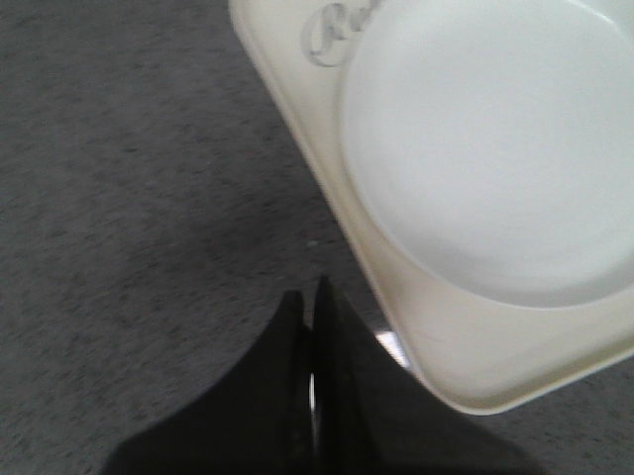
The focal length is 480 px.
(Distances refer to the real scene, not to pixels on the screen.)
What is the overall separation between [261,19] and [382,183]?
0.375ft

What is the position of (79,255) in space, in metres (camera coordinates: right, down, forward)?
(-0.130, 0.022, 0.268)

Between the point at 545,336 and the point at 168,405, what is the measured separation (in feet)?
0.656

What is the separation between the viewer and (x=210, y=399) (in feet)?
0.236

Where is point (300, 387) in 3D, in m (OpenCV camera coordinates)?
(-0.003, 0.031, 0.088)

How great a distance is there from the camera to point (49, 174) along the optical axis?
0.272 metres

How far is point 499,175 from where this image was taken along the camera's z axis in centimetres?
25.9

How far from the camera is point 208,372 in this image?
0.852 feet

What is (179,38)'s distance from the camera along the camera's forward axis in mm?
276

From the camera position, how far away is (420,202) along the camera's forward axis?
0.259 meters

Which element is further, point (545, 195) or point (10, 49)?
point (10, 49)

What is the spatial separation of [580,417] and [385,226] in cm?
13.8

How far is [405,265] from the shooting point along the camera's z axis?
0.847 feet

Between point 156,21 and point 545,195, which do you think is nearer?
point 545,195

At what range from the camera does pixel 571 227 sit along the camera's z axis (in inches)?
10.04

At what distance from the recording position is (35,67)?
0.278 m

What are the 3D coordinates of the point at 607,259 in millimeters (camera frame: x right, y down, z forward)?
(149, 23, 252)

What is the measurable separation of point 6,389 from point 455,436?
28.0 centimetres

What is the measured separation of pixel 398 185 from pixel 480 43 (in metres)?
0.089

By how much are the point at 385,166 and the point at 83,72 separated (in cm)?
17.8
